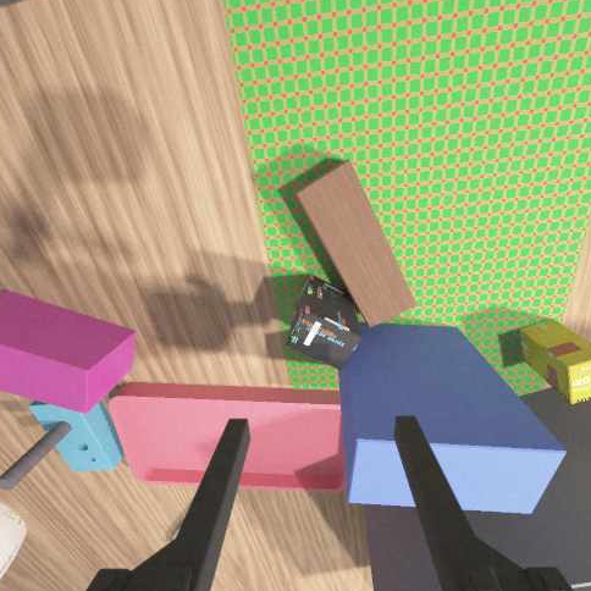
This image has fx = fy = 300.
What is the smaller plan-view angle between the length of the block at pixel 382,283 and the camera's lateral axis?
59 degrees.

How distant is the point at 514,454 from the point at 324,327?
10.9 cm.

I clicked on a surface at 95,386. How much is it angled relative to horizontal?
90 degrees.

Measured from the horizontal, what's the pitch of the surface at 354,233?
0 degrees.

